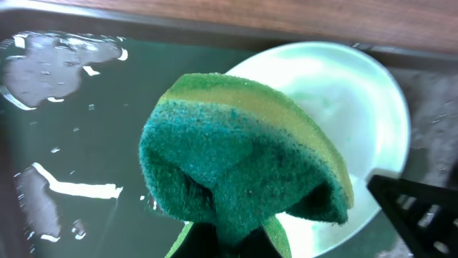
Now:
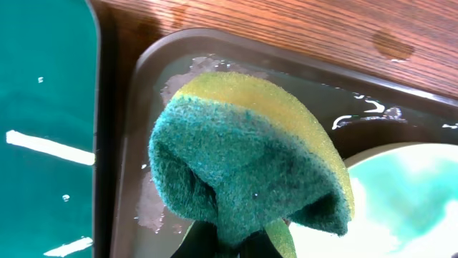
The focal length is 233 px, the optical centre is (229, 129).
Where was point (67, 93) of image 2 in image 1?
out of view
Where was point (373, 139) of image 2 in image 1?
hidden
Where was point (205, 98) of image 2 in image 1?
moved
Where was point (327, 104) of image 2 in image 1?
[189, 65]
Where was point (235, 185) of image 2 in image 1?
moved
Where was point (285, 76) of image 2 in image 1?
[133, 43]
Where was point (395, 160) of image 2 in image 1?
hidden
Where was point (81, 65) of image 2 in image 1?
out of view
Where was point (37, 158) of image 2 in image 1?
out of view
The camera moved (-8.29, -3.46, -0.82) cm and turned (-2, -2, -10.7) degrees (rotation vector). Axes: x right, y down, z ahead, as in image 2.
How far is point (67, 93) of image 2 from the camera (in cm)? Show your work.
Match in image 1: out of view, so can't triangulate
Depth by eye ≈ 15.1 cm
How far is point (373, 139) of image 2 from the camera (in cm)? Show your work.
Match in image 1: hidden, so can't triangulate
Depth by eye ≈ 18.0 cm
